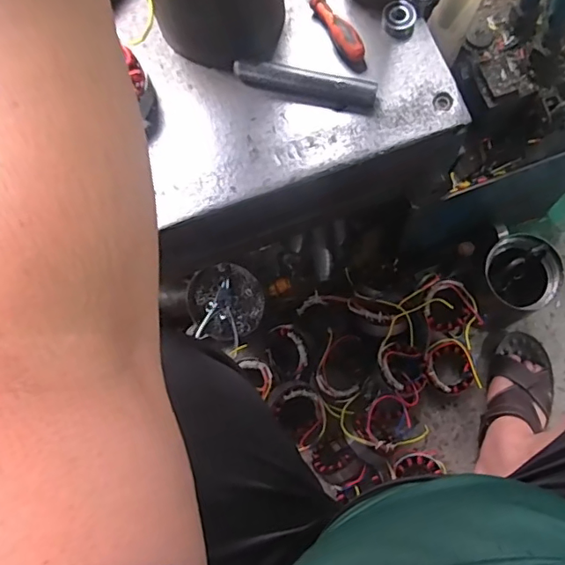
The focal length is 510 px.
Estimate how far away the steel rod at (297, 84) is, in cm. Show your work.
Edges: (233, 73), (377, 96)
Physical size ≈ 14.5 cm
Size in pixels = √((377 − 233)² + (96 − 73)²) = 146 px
Distance = focal length × physical size ÷ size in pixels = 510 × 14.5 ÷ 146 = 50.7 cm
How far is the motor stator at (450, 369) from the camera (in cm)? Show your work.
Edges: (450, 338), (450, 394)
Physical size ≈ 9.7 cm
Size in pixels = 394 − 338 = 56 px
Distance = focal length × physical size ÷ size in pixels = 510 × 9.7 ÷ 56 = 88.3 cm
